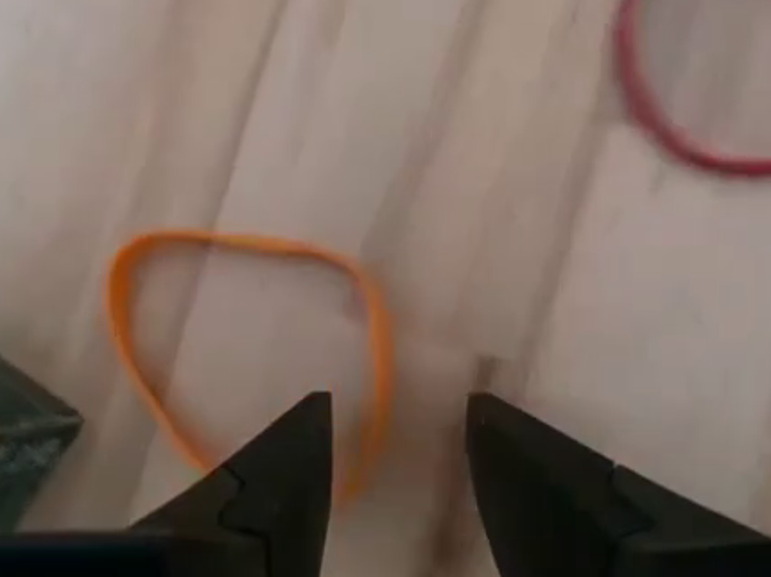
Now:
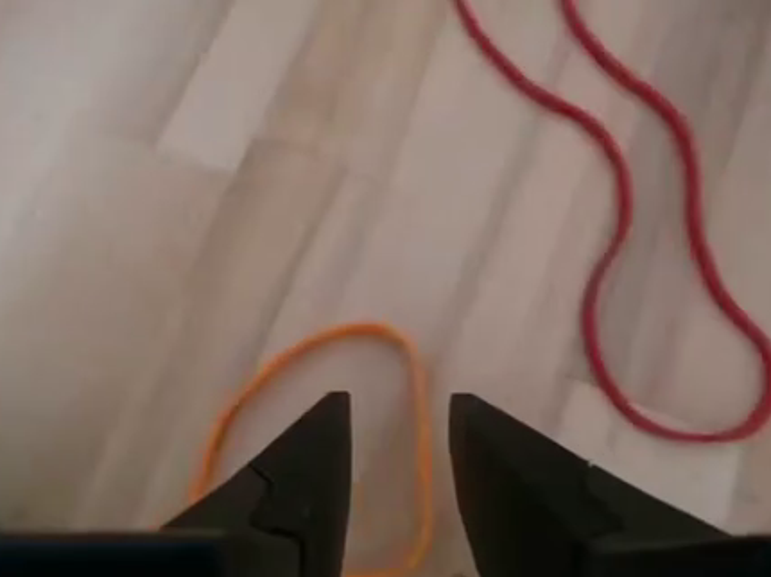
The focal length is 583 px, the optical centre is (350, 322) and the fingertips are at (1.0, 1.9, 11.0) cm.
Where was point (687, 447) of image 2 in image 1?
[757, 180]
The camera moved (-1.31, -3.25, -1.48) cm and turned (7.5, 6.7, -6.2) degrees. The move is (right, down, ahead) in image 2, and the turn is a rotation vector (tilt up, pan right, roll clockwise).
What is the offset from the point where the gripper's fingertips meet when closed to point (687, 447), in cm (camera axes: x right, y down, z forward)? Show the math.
In image 1: (757, 180)
Lens distortion: small
With the camera's turn undone = (757, 180) rotated by (-7.5, -6.7, 6.2) degrees = (665, 303)
Parallax in y = 303 - 447 = -144 px
Pixels from centre = 303 - 322 = -19 px
Depth = (focal length · move down - pixels from centre · move ahead) / parallax = (583 · (-3.25) - (-19) · (-1.48)) / (-144) = (-1894.75 - 28.12) / (-144) = -1922.87 / (-144) = 13.4 cm
Right of the camera = (x - centre x) · depth / focal length = (687 - 350) · 13.4 / 583 = 7.7 cm
Down from the camera = (y - centre y) · depth / focal length = (447 - 322) · 13.4 / 583 = 2.9 cm
Offset = (right, down, depth) - fingertips = (7.7, 2.9, 13.4) - (1.0, 1.9, 11.0) = (6.7, 1.0, 2.4) cm
Between the fingers? no
